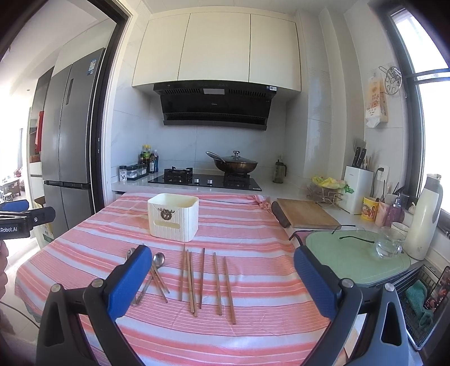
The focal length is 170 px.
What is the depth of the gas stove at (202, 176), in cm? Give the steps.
Physical size ≈ 69.0 cm
Edges: (163, 174), (255, 181)
Size in pixels = √((255 − 163)² + (181 − 174)²) = 92 px
Depth = focal length × physical size / size in pixels = 170 × 69.0 / 92 = 127.5 cm
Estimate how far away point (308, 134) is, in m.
0.95
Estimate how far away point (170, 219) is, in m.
0.53
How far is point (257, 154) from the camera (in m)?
1.48
